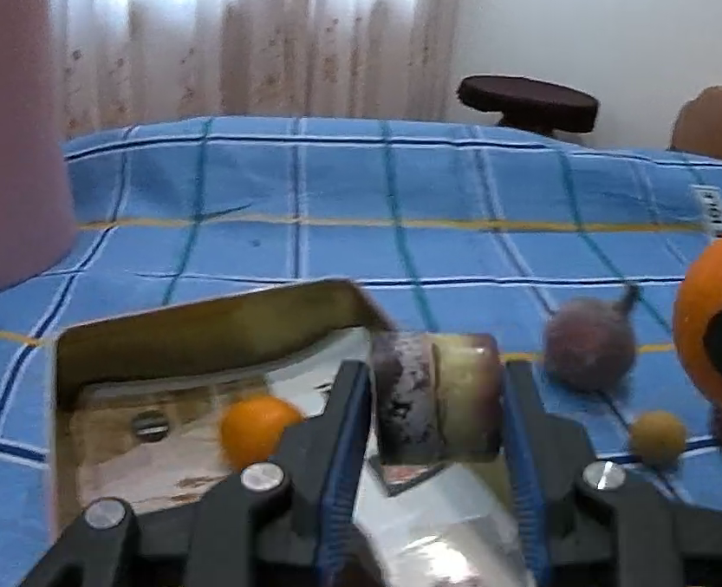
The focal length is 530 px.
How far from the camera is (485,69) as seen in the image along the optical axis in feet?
7.96

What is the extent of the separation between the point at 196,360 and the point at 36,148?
203 millimetres

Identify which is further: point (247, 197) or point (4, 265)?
point (247, 197)

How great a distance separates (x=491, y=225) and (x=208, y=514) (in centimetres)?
36.9

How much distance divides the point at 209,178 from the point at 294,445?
1.175ft

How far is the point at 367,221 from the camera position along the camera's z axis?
0.41m

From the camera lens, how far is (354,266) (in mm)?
357

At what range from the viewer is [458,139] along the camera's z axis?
438 millimetres

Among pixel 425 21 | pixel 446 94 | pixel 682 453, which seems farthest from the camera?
pixel 446 94

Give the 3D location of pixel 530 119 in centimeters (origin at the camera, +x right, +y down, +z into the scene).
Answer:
(67.1, -69.8, 196.8)

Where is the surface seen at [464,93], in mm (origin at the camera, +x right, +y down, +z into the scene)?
(411, -817, 2026)

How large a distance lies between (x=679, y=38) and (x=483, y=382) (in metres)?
2.59

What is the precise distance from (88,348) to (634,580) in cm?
23.0

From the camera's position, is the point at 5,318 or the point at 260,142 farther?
the point at 260,142

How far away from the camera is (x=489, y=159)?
0.43 m

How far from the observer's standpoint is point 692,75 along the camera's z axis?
1972 millimetres

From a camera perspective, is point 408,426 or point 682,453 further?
point 682,453

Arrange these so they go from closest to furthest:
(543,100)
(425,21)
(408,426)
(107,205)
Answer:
(408,426), (107,205), (543,100), (425,21)

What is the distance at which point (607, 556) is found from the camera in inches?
2.54

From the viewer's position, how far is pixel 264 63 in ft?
4.33

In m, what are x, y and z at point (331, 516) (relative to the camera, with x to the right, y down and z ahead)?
(-0.005, 0.035, 0.077)

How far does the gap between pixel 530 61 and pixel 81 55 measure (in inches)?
83.47

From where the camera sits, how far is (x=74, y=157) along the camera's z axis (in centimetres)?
42.1
